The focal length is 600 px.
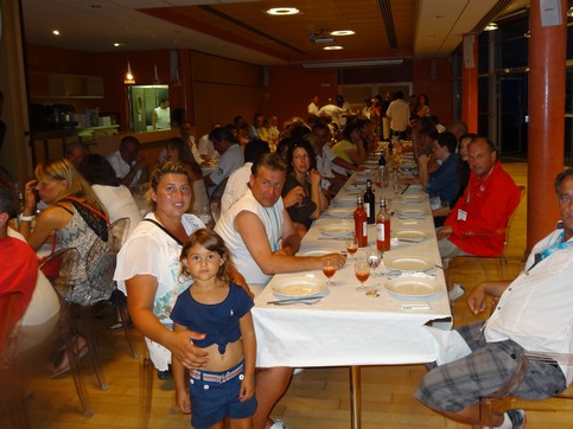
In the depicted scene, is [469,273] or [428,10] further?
[428,10]

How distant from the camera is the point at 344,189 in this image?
588cm

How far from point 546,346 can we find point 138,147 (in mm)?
5503

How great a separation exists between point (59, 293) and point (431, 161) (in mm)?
4735

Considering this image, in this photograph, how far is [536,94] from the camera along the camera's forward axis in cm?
519

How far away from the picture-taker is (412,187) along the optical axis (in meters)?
5.78

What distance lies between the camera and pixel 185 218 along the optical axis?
2.82 m

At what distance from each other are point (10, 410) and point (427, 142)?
5.49 metres

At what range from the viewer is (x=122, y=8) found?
7.99 m

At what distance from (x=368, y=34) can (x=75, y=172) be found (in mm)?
10841

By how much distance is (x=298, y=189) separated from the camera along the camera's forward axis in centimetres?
374

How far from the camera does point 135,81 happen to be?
542 inches

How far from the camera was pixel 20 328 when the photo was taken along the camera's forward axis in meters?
2.54

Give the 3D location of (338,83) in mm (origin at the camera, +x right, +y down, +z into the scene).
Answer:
(1722, -4316, 19568)

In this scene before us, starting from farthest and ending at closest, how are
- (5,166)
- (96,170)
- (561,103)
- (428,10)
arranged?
(428,10), (5,166), (561,103), (96,170)

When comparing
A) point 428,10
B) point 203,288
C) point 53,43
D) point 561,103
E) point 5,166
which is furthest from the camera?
point 53,43

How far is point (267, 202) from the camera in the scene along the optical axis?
3002 millimetres

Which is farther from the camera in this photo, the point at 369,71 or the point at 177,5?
the point at 369,71

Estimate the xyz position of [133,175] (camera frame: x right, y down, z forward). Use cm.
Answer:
(-171, -43, 670)

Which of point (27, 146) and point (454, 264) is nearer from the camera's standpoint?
point (454, 264)

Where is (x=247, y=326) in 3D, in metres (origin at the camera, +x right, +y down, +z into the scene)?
(-0.15, 0.42, 2.25)

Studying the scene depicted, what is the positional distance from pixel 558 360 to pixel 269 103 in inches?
723

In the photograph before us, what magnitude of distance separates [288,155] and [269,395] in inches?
94.8
